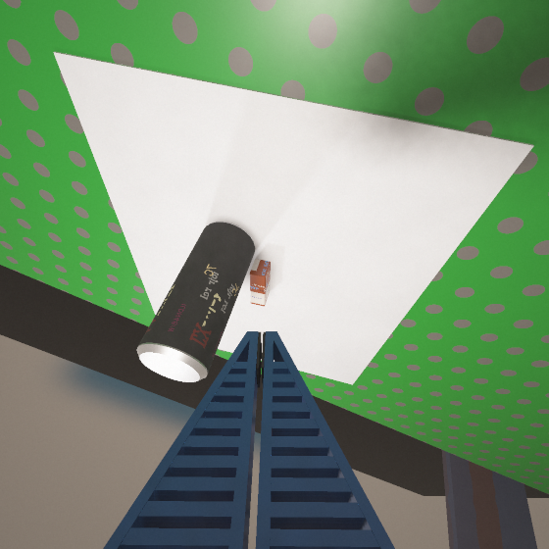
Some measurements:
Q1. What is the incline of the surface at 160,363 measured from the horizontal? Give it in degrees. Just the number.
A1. 0

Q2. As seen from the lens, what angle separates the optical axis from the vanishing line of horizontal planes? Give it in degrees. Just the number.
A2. 38

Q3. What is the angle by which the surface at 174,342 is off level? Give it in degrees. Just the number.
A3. 89

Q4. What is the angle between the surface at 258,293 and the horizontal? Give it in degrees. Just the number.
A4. 0

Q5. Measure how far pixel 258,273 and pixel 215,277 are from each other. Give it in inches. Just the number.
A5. 2.6

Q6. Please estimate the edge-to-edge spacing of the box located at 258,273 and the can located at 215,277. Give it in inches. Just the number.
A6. 0.2

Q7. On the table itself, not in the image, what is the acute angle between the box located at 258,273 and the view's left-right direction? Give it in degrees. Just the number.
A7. 88

